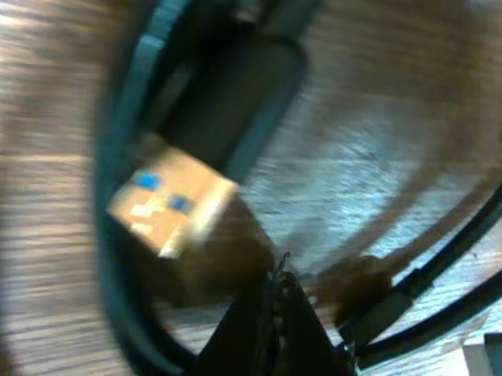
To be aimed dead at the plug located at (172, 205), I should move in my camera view up.
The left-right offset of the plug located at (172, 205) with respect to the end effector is 0.6 inches to the left.
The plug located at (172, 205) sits 2.5 inches from the camera.
